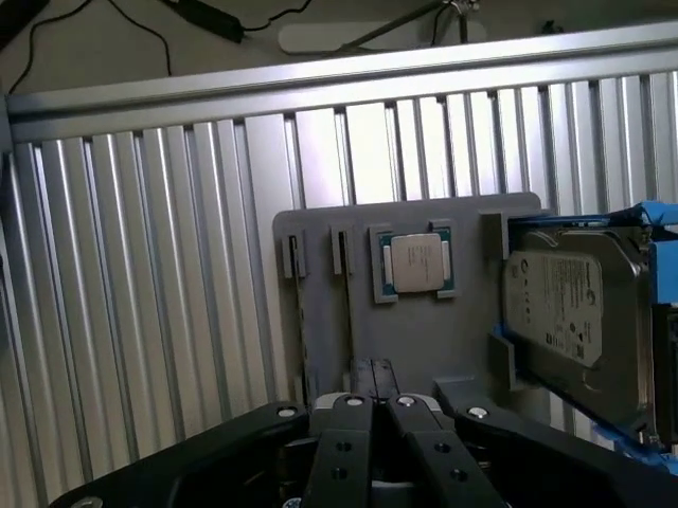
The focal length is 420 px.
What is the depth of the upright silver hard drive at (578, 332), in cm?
22.9
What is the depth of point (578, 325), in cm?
22.3
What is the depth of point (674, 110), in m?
0.33
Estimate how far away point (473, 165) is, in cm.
33.0
